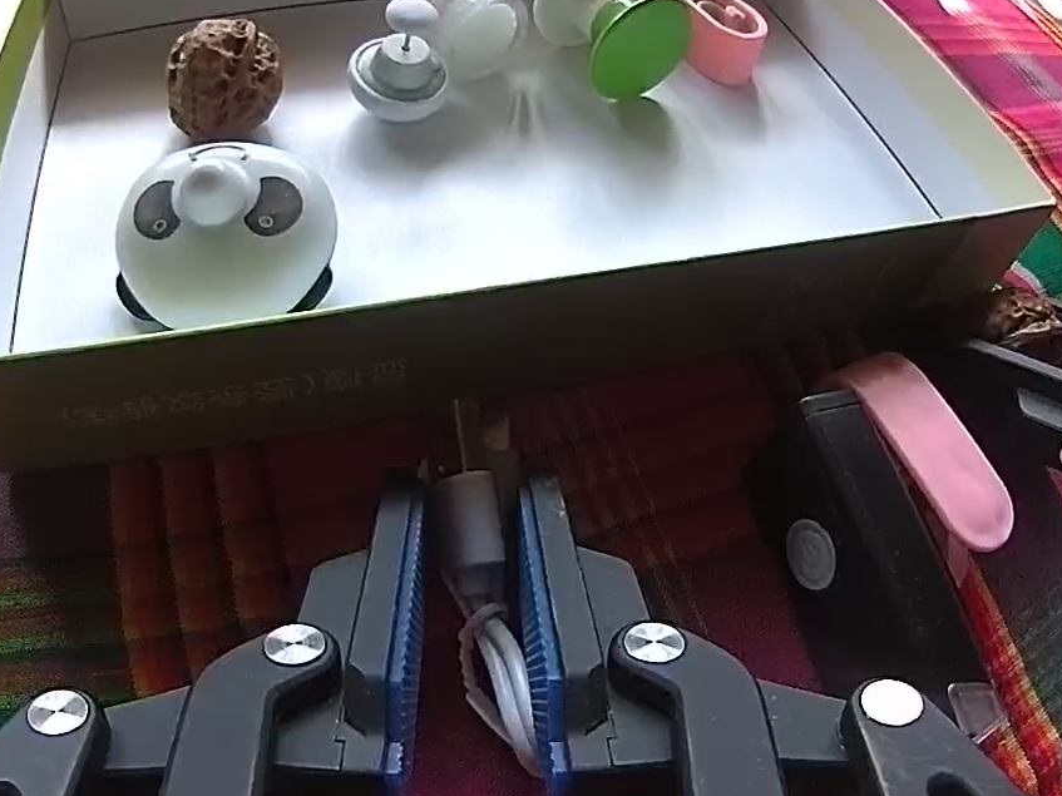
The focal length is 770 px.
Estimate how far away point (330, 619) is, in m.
0.083
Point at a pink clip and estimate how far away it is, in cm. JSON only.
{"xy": [727, 35], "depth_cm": 20.4}
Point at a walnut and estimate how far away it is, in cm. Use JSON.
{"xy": [226, 75], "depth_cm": 16.5}
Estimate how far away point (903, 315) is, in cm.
16.4
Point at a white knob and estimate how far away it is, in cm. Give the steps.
Location: (212, 194)
Edges: (186, 221), (241, 166)
Apparent size = sqrt((241 - 186)^2 + (221 - 166)^2) = 78 px
True size: about 1.5 cm
Distance from the camera = focal length * true size / apparent size = 770 * 1.5 / 78 = 14.8 cm
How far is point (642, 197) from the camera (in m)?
0.183
